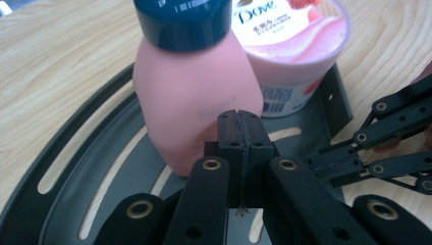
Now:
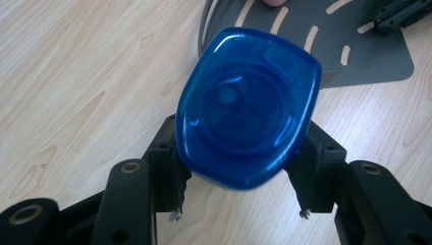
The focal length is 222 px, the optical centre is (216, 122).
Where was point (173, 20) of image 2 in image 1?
[47, 135]
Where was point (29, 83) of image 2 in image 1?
out of view
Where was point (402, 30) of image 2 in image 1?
[345, 192]
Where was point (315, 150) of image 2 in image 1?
on the gripper
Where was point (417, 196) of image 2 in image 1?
out of view
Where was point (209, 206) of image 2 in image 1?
out of view
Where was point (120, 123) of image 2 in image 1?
out of view
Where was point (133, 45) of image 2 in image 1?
out of view
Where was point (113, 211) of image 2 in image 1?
on the gripper
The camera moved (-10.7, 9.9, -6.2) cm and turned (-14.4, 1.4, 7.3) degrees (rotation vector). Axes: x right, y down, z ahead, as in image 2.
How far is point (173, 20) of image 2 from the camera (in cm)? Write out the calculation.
Same point in image 1: (47, 135)
Lens distortion: small
Without the rotation = (47, 135) rotated by (14.4, -1.4, -7.3) degrees = (37, 101)
Shift in x = 37 - 173 = -136 px
Pixels from centre = 37 - 216 = -179 px
Depth = (focal length * move right - pixels from centre * move ahead) / shift = (222 * (-10.7) - (-179) * (-6.2)) / (-136) = (-2375.4 - 1109.8) / (-136) = -3485.2 / (-136) = 25.6 cm
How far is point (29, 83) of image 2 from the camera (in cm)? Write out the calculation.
Same point in image 1: out of view, so can't triangulate
Estimated depth: about 23.9 cm
